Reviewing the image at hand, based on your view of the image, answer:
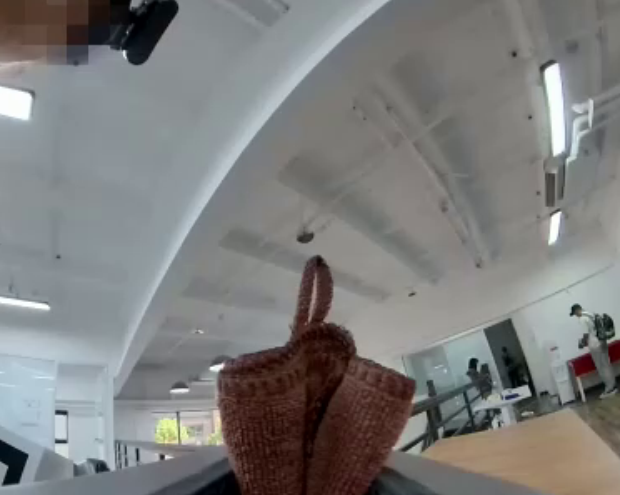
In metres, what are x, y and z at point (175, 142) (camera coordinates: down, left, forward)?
(-1.217, 1.425, 2.606)

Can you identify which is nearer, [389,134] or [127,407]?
[389,134]

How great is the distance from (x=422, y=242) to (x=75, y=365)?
7899 millimetres

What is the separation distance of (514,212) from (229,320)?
6535mm

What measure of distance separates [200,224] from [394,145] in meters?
2.39

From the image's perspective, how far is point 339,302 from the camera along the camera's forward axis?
6.50 meters

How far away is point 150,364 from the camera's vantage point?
6.41 m

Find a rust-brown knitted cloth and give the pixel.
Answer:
(310, 454)

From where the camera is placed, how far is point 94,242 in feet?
10.44

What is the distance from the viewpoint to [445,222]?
171.68 inches

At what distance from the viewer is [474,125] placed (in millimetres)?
2774

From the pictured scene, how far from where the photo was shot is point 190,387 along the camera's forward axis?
257.49 inches

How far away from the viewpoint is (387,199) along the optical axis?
3.74m

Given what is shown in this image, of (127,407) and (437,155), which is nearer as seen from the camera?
(437,155)

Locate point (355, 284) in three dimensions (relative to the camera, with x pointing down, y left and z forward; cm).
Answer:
(82.9, -107.7, 583.9)

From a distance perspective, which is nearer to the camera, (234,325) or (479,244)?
(479,244)

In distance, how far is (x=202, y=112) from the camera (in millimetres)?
2448

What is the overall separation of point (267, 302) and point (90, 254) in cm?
365.6
